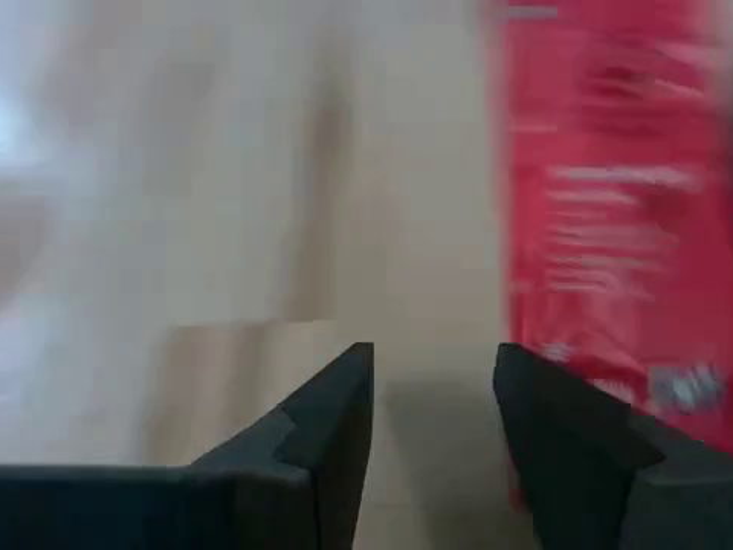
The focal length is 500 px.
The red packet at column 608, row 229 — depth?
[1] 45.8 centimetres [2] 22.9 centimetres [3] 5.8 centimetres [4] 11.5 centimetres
[4]
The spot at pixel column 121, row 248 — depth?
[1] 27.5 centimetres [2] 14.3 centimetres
[2]
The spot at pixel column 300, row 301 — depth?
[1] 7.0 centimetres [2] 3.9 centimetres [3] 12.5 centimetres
[3]
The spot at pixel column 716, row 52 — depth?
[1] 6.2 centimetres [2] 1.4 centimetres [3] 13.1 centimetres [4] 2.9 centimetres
[3]
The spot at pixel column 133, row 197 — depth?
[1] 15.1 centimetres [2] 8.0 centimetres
[1]
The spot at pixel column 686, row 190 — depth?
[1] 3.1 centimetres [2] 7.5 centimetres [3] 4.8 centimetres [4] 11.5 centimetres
[4]
